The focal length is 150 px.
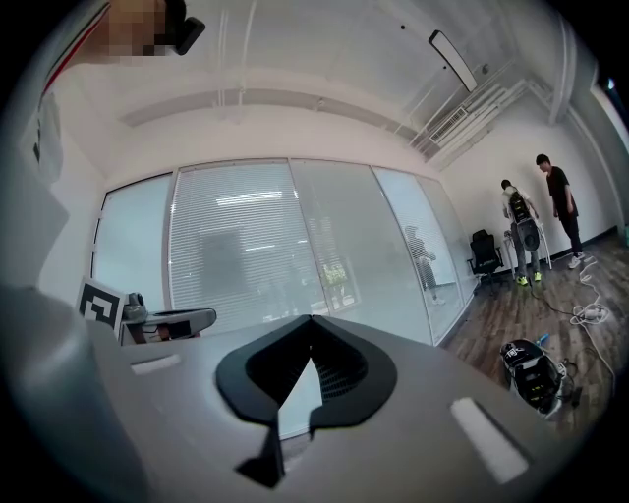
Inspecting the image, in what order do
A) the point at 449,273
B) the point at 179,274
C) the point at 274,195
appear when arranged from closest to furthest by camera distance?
the point at 179,274 → the point at 274,195 → the point at 449,273

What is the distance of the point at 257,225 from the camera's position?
94.9cm

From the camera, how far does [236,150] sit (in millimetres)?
1051

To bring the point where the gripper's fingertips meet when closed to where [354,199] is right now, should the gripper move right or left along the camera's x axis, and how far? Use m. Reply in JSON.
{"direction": "right", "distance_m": 0.357}

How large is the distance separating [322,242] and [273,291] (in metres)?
0.472

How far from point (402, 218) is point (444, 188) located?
176.7 centimetres

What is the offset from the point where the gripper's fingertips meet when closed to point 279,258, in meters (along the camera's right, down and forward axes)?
(-0.218, 0.020, 0.826)

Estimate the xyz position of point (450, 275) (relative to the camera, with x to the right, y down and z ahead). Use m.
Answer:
(1.674, 0.347, 1.438)

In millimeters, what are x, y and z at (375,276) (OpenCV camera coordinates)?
(478, 228, 1103)

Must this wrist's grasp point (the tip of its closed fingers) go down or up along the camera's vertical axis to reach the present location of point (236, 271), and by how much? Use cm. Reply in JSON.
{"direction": "down", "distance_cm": 9.3}

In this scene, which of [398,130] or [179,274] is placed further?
[398,130]

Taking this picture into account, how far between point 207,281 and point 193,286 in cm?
10.1

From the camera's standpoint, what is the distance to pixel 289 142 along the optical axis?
1.240 metres

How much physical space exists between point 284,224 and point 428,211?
1818 millimetres

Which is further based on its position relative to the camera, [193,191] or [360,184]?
[360,184]

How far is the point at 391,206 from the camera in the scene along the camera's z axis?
1.389 metres

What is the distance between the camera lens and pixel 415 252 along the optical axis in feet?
4.321

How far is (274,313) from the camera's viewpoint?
0.824 meters

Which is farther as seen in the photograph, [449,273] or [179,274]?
[449,273]

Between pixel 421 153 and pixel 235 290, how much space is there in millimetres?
3449

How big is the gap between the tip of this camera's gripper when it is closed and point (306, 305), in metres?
0.849

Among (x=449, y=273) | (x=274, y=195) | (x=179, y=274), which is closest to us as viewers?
(x=179, y=274)

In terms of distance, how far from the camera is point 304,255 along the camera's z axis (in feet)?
3.231

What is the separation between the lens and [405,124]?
5.719 feet

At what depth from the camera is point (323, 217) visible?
1115 millimetres

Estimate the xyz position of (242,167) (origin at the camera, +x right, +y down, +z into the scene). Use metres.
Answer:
(-0.578, -0.639, 1.032)

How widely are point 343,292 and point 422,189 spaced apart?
1862mm
